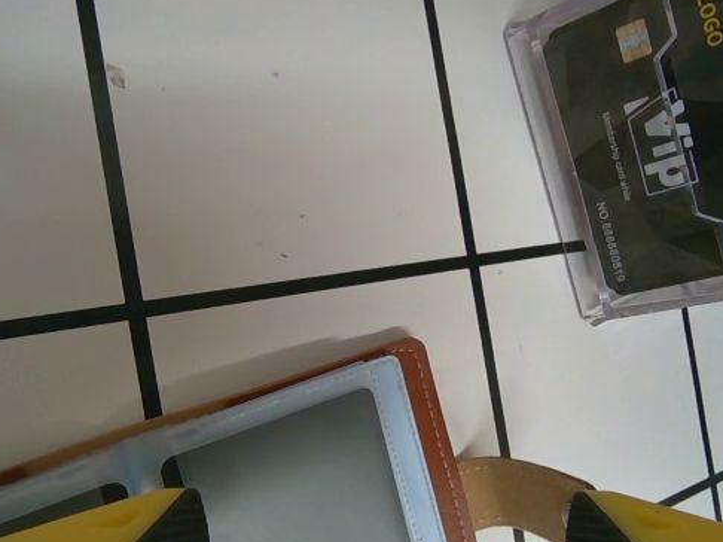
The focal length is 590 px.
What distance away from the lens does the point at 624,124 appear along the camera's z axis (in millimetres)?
187

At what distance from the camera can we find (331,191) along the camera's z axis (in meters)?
0.165

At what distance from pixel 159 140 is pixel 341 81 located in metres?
0.055

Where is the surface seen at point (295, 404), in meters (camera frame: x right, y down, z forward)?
(-0.016, 0.032, 0.140)

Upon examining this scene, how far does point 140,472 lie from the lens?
12.3 centimetres

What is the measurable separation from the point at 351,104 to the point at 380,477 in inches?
4.05

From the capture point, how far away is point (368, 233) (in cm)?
16.9

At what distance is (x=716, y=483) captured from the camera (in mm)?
225

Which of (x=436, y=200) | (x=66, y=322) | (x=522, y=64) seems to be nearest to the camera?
(x=66, y=322)

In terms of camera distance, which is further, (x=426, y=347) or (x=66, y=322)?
(x=426, y=347)

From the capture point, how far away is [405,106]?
0.179 metres

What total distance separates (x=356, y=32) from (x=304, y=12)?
0.016 m

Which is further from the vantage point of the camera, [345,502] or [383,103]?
[383,103]

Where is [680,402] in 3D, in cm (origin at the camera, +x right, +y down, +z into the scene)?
(12.4, 5.1, 22.1)

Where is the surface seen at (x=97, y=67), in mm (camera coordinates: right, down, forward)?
(-62, -48, 142)

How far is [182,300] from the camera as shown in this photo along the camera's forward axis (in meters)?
0.144

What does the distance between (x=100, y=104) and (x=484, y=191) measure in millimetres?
112

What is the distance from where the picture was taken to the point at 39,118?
135 mm

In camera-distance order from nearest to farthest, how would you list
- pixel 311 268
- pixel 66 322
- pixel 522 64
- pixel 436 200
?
1. pixel 66 322
2. pixel 311 268
3. pixel 436 200
4. pixel 522 64

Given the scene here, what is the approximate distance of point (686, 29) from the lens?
0.172m

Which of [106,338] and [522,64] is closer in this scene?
[106,338]

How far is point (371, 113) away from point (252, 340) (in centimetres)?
7.4
